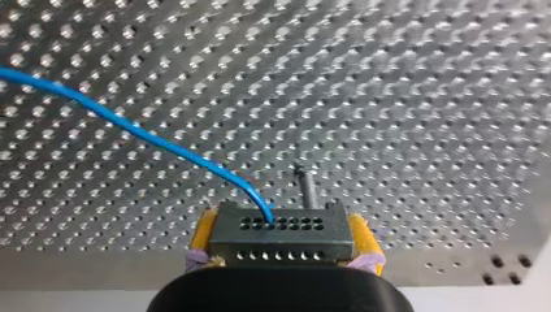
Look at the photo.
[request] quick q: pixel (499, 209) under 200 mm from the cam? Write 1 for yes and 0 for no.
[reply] 0
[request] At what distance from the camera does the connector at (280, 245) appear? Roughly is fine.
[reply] Approximately 110 mm.
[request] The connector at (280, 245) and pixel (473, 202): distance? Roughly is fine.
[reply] Approximately 307 mm.
